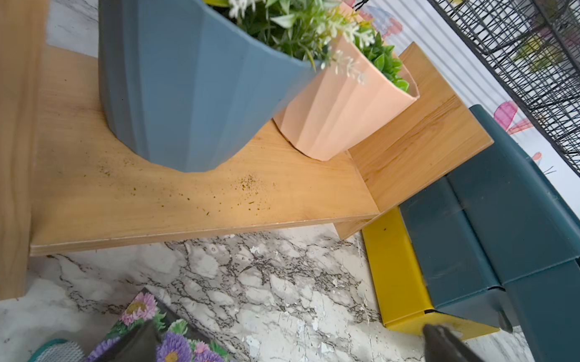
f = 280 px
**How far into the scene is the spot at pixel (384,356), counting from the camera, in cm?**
34.6

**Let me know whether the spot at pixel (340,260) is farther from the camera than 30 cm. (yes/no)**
yes

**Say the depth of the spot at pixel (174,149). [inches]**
7.3

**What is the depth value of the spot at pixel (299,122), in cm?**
29.7

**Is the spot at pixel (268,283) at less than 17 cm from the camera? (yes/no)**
no

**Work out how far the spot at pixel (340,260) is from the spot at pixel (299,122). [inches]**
7.7

